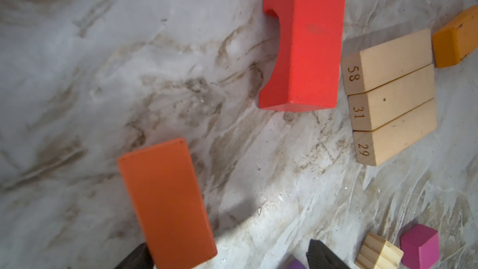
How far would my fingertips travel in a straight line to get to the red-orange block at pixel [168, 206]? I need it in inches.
1.6
